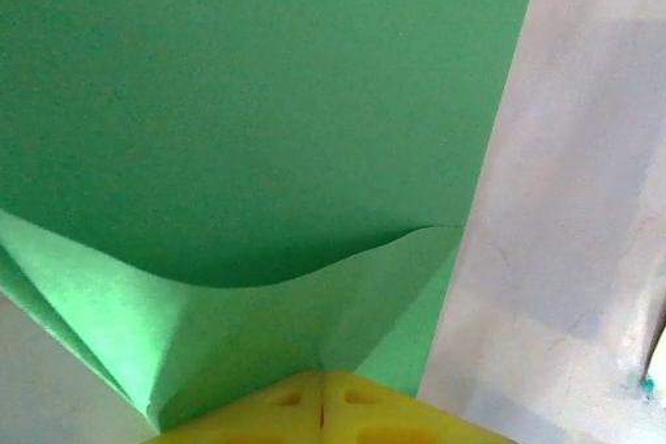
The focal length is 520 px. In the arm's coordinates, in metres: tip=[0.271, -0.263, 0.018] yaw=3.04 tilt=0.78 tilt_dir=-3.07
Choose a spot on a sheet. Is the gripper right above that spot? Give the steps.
Sheet: pixel (222, 90)
Spot straight below the gripper: (316, 393)
Gap right in the image ≈ -0.017 m
Gap up in the image ≈ 0.057 m
Image right, in the arm's axes = (cos(yaw), sin(yaw)) = (cos(3.04), sin(3.04)) = (-0.995, 0.101)
Image up, in the arm's axes = (-sin(yaw), cos(yaw)) = (-0.101, -0.995)
Move = gap right × image right + gap up × image up = -0.017 × (-0.995, 0.101) + 0.057 × (-0.101, -0.995) = (0.011, -0.058) m
Goal = tip + move = (0.271, -0.263) + (0.011, -0.058) = (0.282, -0.321) m
Distance to move = √(0.011² + (-0.058)²) = 0.059 m
Lined up (within 0.02 m)? 0.059 ≥ 0.02, so no
